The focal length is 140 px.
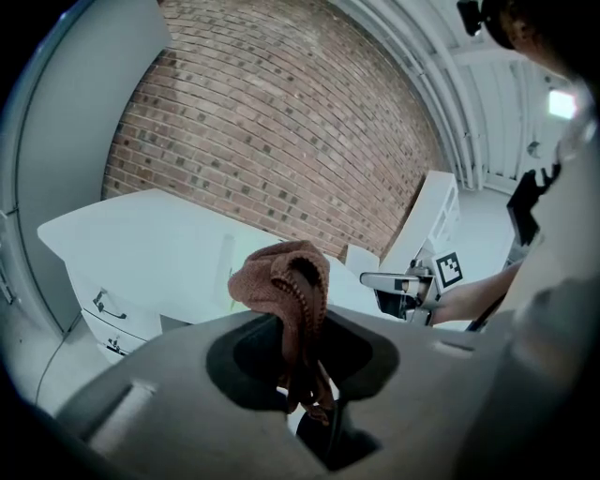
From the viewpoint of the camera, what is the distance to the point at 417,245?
1.020 metres

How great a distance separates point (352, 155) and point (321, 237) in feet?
1.950

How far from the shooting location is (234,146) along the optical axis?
585 millimetres

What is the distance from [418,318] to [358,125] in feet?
3.433

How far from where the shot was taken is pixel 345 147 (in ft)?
2.538

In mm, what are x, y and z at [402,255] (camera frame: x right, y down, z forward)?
(921, 163, 1110)

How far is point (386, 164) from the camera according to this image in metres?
0.927

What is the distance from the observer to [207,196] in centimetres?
63.0

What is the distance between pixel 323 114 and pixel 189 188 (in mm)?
830

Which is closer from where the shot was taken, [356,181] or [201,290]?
[201,290]

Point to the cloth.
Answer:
[281,277]

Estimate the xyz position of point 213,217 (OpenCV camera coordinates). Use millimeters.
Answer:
(-411, -92, 599)

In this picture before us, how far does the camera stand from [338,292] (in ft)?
1.782

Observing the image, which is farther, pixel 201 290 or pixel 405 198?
pixel 405 198

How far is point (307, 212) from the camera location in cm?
86.3

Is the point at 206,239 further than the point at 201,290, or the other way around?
the point at 206,239

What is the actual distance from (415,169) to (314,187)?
1.120 m

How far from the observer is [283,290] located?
0.088 m
